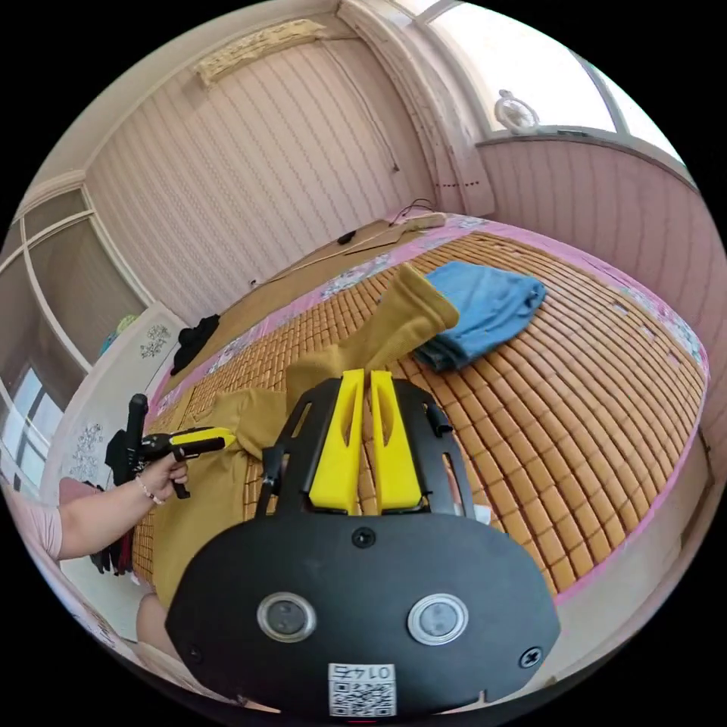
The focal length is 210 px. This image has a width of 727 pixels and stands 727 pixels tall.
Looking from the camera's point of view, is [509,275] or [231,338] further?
[231,338]

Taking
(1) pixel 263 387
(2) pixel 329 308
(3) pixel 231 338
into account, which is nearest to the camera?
(1) pixel 263 387

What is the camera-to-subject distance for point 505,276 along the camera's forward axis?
377 millimetres

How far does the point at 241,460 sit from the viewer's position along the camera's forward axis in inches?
14.87

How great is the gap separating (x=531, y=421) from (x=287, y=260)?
6.219 ft

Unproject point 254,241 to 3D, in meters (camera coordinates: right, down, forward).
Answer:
(-0.904, -1.050, 1.408)

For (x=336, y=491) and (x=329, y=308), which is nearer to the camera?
(x=336, y=491)

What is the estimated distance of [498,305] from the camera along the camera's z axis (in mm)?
325

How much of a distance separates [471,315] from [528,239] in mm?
511

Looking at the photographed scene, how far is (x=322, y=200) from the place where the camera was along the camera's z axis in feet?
4.36

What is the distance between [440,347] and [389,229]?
1.05 m

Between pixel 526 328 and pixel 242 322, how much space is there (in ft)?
4.21

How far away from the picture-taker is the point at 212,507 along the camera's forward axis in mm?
329

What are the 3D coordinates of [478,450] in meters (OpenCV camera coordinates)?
(0.140, 0.099, 0.233)

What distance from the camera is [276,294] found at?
112.4 cm

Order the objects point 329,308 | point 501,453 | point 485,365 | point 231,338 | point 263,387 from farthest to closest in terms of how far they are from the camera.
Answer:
1. point 231,338
2. point 329,308
3. point 263,387
4. point 485,365
5. point 501,453

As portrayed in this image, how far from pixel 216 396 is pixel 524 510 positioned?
0.79m

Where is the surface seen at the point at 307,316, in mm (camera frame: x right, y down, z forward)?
(-203, -192, 715)

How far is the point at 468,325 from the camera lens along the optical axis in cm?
31.2

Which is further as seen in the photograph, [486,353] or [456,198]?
[456,198]

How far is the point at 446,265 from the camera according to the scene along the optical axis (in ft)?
1.63

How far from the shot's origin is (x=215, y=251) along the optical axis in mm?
1347

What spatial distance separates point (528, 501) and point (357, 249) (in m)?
1.20
